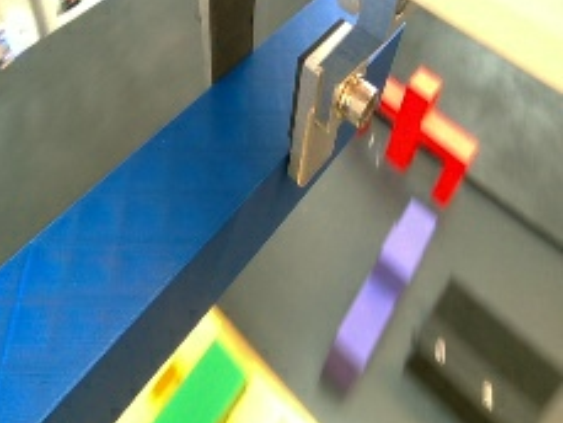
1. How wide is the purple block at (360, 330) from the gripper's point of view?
approximately 3.0 cm
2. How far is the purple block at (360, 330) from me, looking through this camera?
approximately 34.9 cm
